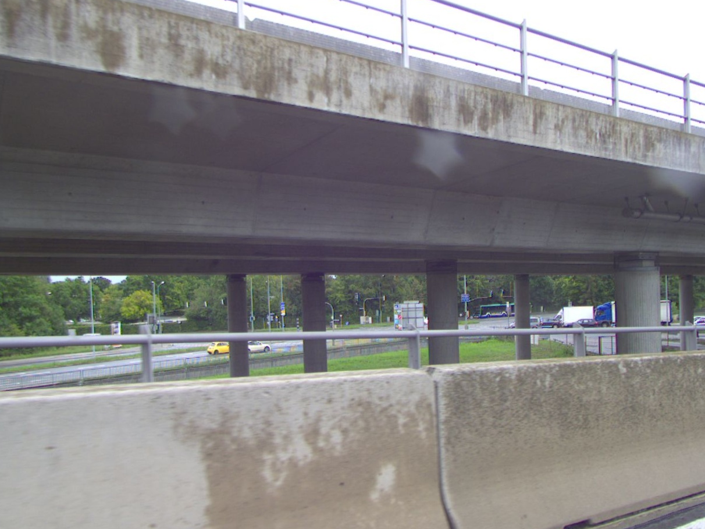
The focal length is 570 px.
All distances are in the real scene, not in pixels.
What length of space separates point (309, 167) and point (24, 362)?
2524 inches

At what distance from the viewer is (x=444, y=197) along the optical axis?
12.4m

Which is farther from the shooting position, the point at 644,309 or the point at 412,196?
the point at 644,309

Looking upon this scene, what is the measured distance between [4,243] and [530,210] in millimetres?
13041

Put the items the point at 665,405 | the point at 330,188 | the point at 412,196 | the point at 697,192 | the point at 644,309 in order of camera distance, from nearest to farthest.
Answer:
the point at 665,405 < the point at 330,188 < the point at 412,196 < the point at 697,192 < the point at 644,309

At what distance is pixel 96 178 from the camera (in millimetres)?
8343

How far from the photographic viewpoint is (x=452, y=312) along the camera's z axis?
22.9 meters

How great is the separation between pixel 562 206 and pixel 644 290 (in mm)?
4924

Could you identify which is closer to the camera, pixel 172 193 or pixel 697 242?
pixel 172 193

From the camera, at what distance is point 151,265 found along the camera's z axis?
23.9m

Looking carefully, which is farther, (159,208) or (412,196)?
(412,196)

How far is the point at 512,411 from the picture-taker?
363cm

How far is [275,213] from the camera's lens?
1024 cm

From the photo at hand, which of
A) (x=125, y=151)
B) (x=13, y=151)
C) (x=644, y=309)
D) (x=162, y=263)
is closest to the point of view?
(x=13, y=151)

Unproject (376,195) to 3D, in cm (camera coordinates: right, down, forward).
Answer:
(45, -129, 1139)

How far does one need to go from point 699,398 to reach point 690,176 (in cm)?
827

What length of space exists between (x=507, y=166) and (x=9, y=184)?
8277mm

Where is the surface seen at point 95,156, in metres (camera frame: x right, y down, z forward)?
(-3.80, -1.53, 8.29)

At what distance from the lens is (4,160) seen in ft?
24.9

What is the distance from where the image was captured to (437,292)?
2273 cm

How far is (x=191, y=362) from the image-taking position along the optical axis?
190 feet

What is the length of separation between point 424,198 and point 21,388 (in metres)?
48.2

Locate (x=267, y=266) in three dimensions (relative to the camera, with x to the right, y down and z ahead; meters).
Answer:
(-4.07, 0.12, 27.10)
